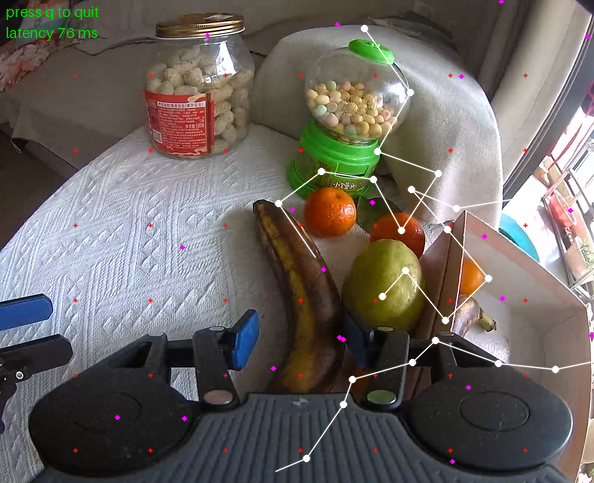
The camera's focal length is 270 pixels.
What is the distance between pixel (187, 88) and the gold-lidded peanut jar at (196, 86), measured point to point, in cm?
0.9 centimetres.

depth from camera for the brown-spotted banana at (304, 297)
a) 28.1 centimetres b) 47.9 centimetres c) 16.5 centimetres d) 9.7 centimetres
c)

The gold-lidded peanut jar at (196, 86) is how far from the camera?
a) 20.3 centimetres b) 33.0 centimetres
a)

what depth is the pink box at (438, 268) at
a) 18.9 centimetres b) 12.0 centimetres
a)

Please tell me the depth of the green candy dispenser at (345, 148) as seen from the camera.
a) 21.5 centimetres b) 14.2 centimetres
a)

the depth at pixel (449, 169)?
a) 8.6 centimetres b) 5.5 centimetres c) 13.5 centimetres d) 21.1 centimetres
d)

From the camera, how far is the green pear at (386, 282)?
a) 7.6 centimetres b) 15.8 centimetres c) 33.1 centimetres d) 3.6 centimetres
b)

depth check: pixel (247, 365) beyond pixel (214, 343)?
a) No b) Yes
b)

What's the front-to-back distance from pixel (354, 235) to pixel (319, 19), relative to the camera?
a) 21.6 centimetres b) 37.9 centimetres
b)

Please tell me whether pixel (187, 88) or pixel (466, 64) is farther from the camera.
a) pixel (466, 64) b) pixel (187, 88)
a)

